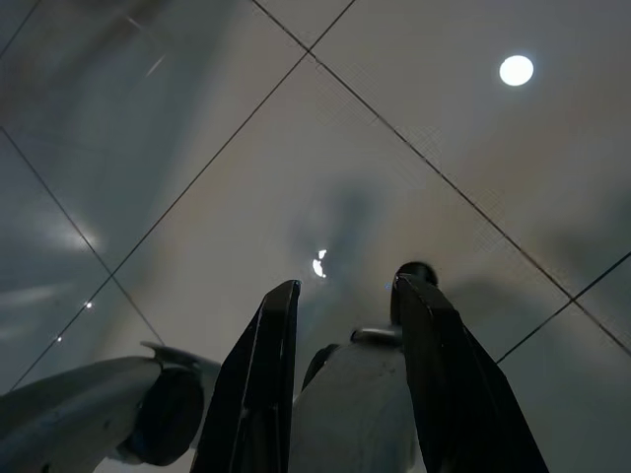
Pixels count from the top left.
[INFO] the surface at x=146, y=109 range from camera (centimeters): 84
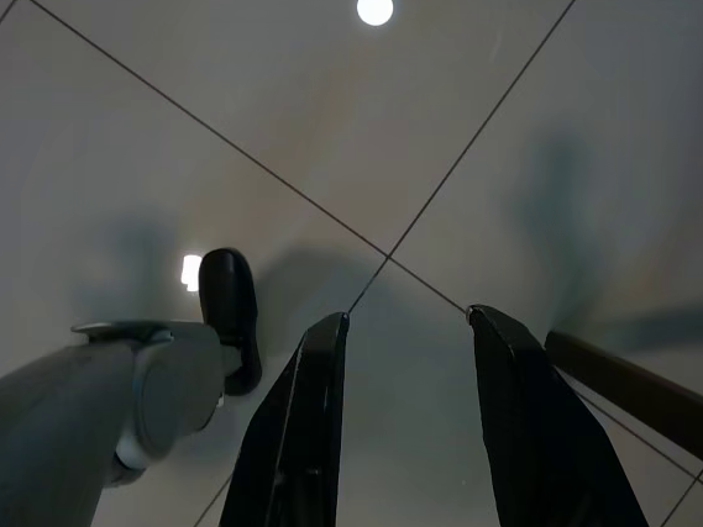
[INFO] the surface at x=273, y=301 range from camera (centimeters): 68
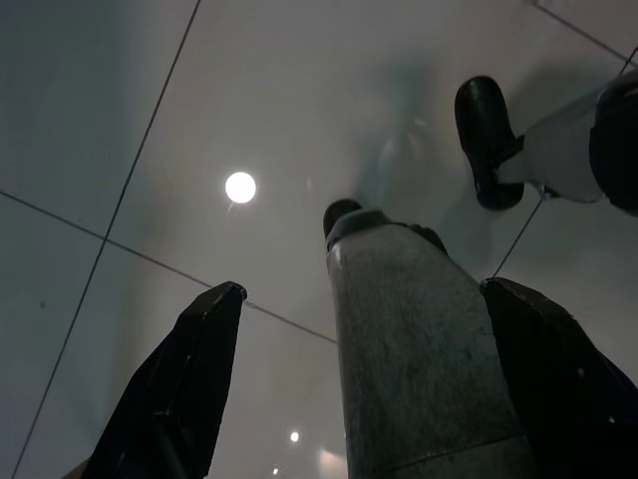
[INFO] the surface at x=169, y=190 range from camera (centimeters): 63
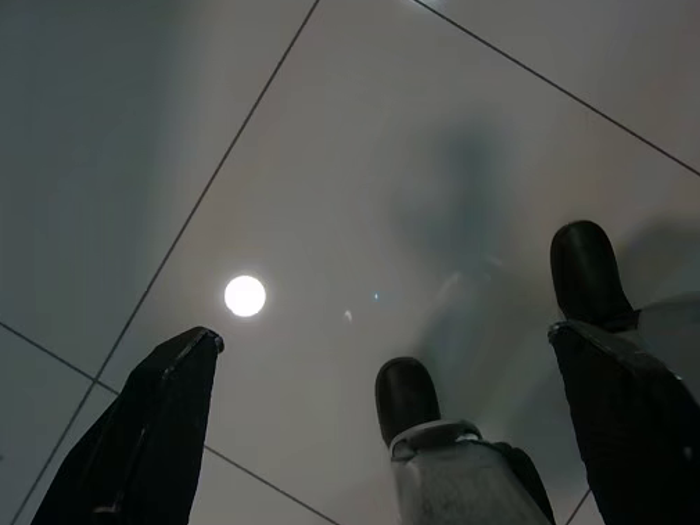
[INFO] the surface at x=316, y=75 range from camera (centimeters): 67
